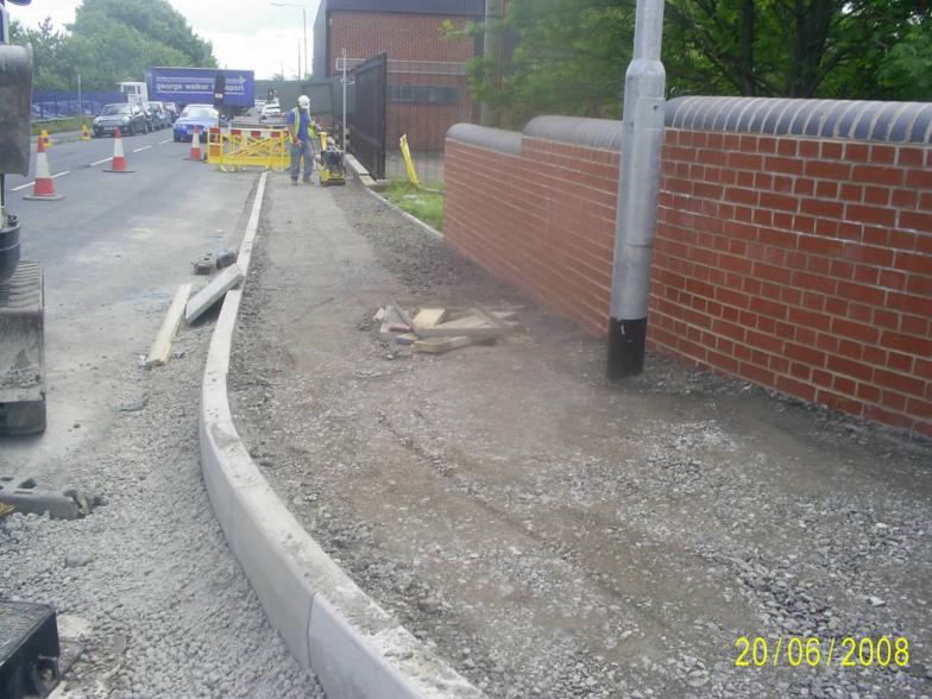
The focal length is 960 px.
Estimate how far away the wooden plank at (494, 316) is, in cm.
775.0
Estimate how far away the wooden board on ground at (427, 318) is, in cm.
766.8
